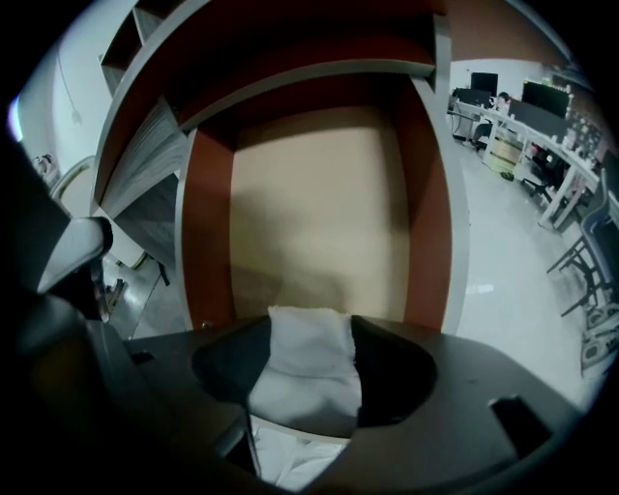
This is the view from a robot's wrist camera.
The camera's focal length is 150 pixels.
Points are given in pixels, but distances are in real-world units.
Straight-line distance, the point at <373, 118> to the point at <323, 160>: 7.2cm.
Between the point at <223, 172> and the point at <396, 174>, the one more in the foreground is the point at <396, 174>.
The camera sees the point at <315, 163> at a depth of 12.8cm.
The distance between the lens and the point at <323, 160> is 12.6cm.
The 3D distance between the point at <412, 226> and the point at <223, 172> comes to 19.3cm.
